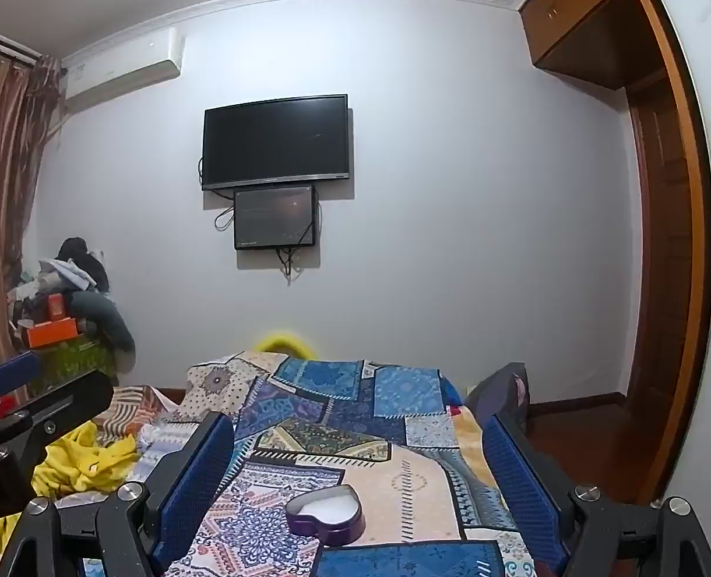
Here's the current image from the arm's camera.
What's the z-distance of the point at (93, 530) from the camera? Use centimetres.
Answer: 5.5 cm
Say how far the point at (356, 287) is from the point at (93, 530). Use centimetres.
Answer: 170.6 cm
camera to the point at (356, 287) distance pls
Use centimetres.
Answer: 175.9 cm
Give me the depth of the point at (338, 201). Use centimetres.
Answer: 171.6 cm
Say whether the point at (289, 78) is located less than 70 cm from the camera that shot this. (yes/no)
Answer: No
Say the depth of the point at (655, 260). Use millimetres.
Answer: 1533 mm
